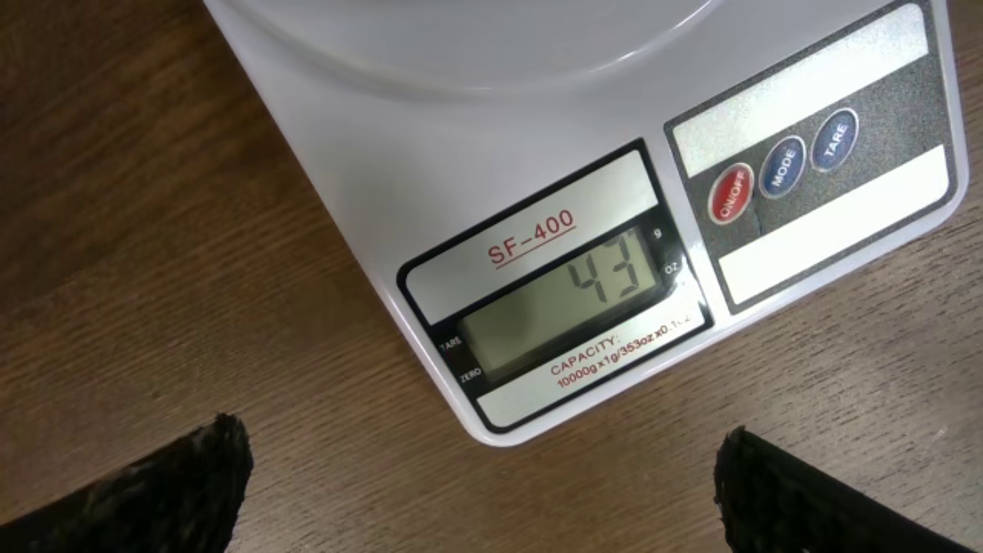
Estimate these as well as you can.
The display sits 5.0 inches from the camera.
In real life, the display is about 2.0 inches long.
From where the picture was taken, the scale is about 4.7 inches away.
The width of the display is 0.6 inches.
